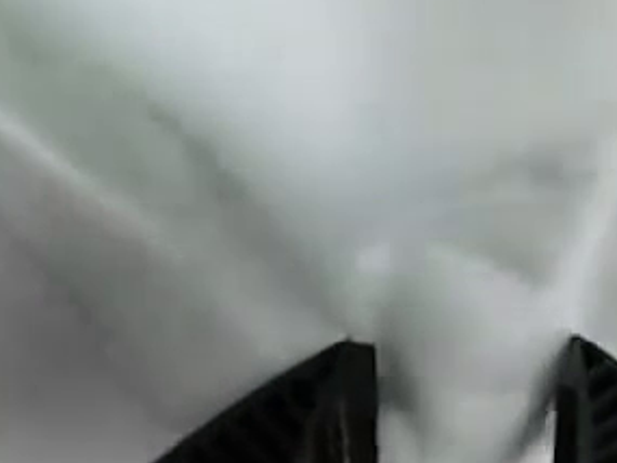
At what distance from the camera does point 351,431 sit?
122 millimetres

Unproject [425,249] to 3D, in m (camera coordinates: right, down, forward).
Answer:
(0.015, 0.002, 0.124)

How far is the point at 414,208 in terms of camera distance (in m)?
0.121

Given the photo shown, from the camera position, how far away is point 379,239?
12.3 centimetres

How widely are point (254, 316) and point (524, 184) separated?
0.039 m

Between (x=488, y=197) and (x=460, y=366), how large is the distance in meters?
0.024

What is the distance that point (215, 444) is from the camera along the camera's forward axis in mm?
109

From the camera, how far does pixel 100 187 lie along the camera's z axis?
0.118m

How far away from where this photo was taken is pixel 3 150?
0.379 feet

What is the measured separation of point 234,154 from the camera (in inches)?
4.60

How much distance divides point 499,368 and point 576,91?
0.127 feet

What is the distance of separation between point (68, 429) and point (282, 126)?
5.3 cm

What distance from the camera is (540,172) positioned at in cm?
11.7

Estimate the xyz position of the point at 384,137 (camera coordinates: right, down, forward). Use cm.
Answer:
(0.9, -1.1, 11.5)

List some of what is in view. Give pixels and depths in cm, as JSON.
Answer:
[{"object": "white shirt", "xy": [447, 44], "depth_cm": 10.9}]
